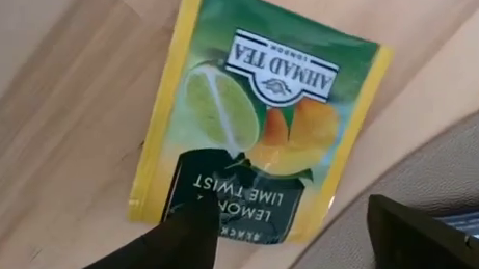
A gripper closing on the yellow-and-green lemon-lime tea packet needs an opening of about 2.5 inches.
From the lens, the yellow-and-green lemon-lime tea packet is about 4.0 inches away.
